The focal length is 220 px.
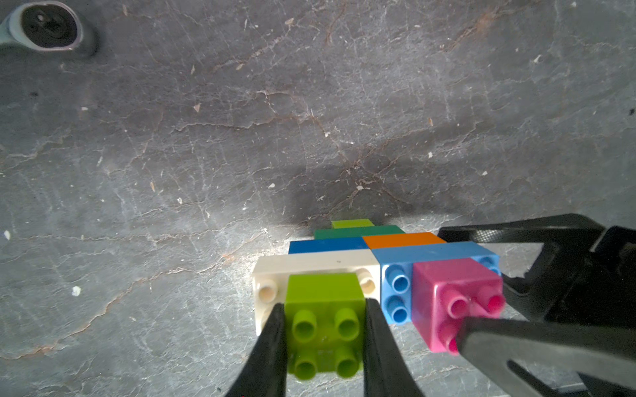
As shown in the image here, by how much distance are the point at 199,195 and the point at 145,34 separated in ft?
0.361

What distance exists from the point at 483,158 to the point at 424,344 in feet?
0.557

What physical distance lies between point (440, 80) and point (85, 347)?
0.354 metres

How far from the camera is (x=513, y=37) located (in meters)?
0.177

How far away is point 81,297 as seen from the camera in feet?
0.580

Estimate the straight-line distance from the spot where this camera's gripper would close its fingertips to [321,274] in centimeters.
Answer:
1.7

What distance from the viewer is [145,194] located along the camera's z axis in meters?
0.170

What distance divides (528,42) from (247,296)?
0.303 meters

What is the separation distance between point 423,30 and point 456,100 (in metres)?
0.057

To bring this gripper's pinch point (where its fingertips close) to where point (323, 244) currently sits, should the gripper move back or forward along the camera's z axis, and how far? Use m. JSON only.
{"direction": "forward", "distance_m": 0.040}

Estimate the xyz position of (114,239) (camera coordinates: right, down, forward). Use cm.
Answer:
(-16.1, 3.4, 17.3)

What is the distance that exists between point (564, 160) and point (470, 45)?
5.12 inches

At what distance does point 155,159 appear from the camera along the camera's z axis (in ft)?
0.547

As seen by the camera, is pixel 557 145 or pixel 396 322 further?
pixel 557 145

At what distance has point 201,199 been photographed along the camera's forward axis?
0.174 meters

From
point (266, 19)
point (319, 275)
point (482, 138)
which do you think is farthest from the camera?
point (482, 138)

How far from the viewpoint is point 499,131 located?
187 mm

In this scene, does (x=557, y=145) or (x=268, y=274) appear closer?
(x=268, y=274)

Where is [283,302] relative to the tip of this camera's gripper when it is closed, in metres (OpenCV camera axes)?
(-0.018, -0.002, 0.010)

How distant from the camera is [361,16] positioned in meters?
0.165

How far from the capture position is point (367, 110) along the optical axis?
17.5 cm

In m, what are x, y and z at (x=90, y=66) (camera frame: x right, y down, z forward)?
(-0.161, -0.082, 0.154)

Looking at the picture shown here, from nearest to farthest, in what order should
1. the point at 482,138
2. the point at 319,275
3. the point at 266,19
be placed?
the point at 319,275
the point at 266,19
the point at 482,138

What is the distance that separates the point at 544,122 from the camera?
19.0 cm

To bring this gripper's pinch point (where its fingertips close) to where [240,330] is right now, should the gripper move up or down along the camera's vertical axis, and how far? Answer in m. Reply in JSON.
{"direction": "down", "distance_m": 0.062}

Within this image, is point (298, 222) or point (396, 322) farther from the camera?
point (298, 222)

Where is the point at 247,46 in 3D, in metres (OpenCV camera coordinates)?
(-0.054, -0.100, 0.161)
